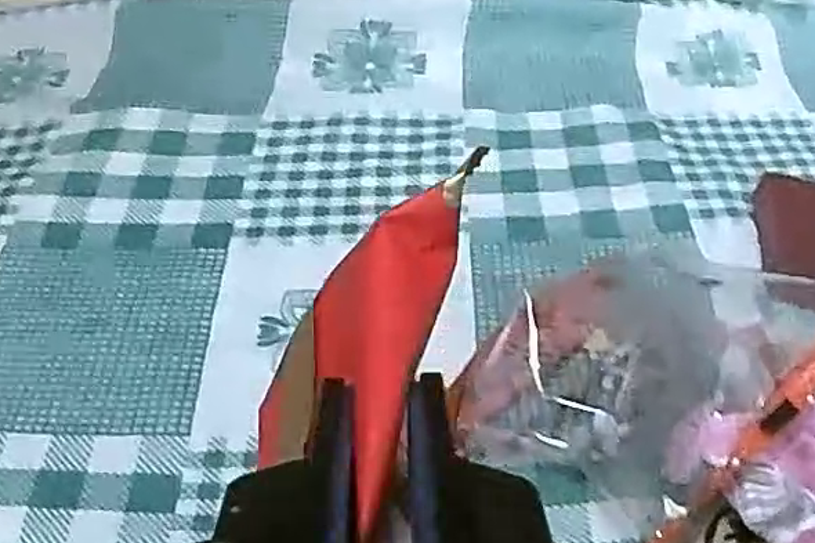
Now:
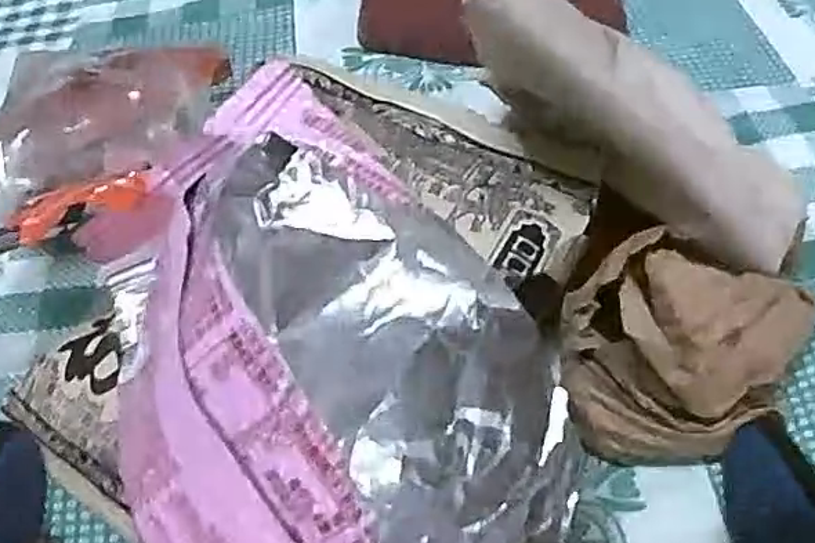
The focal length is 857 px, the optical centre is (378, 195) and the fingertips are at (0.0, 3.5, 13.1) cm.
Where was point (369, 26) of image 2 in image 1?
[772, 272]
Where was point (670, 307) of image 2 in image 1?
out of view
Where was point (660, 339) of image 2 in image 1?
out of view
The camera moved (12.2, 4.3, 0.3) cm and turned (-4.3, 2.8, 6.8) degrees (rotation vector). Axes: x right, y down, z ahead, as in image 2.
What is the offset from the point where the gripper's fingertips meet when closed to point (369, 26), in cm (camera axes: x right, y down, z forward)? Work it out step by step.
Same point in image 1: (772, 272)
Lens distortion: too large to triangulate
Estimated depth ≈ 26.0 cm
Right of the camera = (x − centre x) × depth / focal length = (369 − 378) × 26.0 / 857 = -0.3 cm
Down from the camera = (y − centre y) × depth / focal length = (26 − 195) × 26.0 / 857 = -5.1 cm
Offset = (right, down, depth) − fingertips = (-0.3, -5.1, 26.0) − (0.0, 3.5, 13.1) = (-0.3, -8.6, 12.9) cm
Between the fingers? no
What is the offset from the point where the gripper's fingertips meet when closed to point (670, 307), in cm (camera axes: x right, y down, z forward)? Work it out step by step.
Same point in image 1: out of view, so can't triangulate
Estimated depth ≈ 14.8 cm
Right of the camera ≈ 5.3 cm
Down from the camera ≈ 2.0 cm
Offset = (right, down, depth) − fingertips = (5.3, 2.0, 14.8) − (0.0, 3.5, 13.1) = (5.3, -1.5, 1.7) cm
Between the fingers? no
